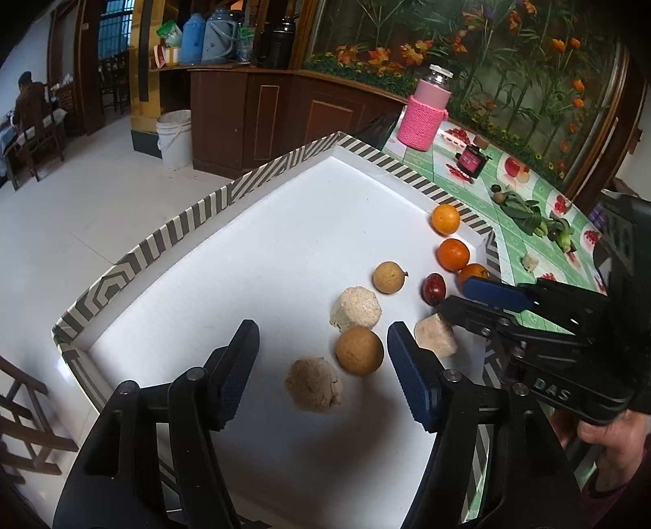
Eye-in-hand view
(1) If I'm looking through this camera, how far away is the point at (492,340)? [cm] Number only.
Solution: 11.4
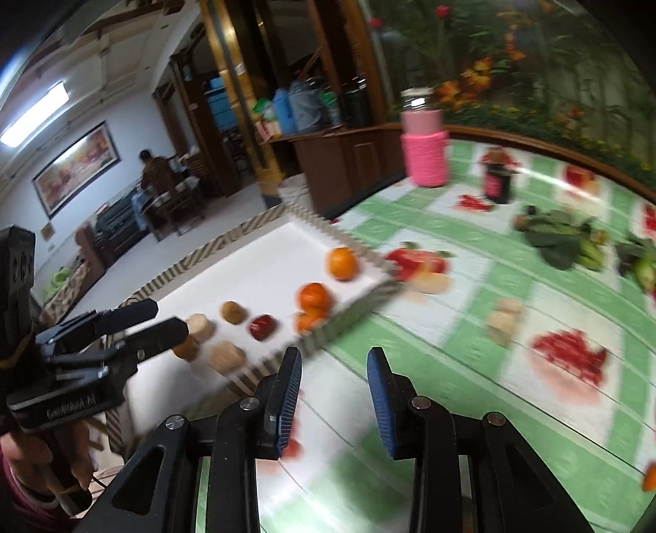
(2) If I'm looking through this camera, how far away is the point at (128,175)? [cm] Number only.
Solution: 315.1
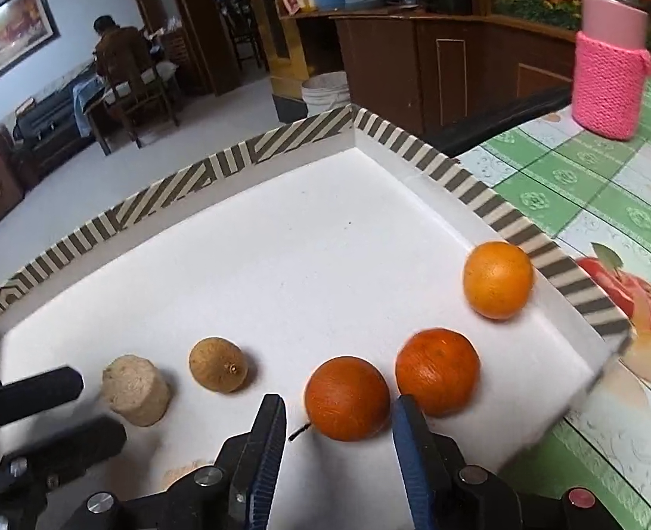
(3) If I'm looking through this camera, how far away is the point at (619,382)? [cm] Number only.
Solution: 12.6
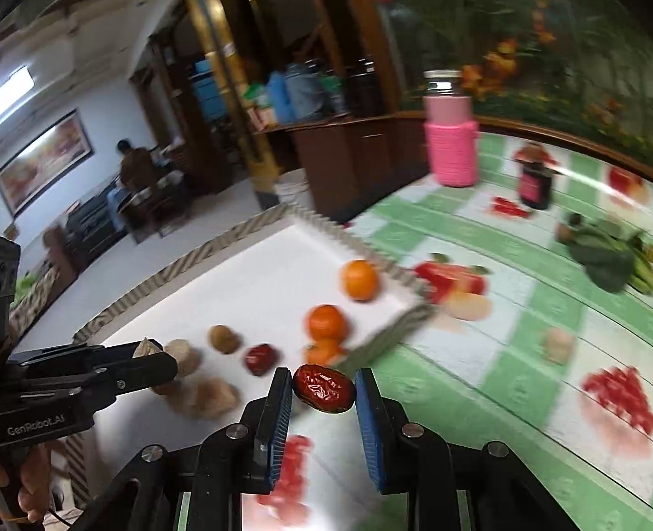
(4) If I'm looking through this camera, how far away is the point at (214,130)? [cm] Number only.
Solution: 376.8
